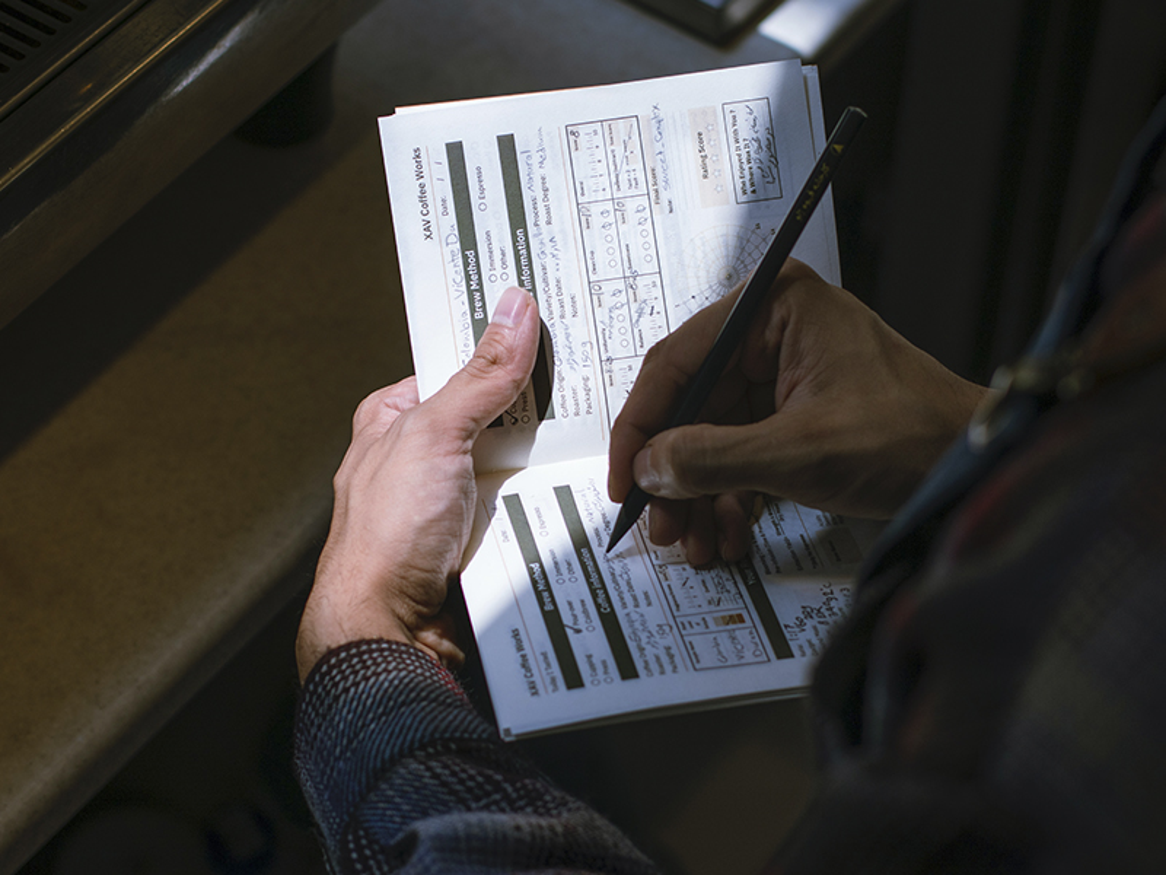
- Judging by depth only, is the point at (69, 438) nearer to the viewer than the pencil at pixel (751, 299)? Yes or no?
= No.
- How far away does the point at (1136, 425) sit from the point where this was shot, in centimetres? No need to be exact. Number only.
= 21
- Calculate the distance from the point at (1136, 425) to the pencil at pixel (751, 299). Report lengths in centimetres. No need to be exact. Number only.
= 18
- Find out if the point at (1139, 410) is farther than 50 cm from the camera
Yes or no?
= No.
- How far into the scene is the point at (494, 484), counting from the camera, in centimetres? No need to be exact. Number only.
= 40
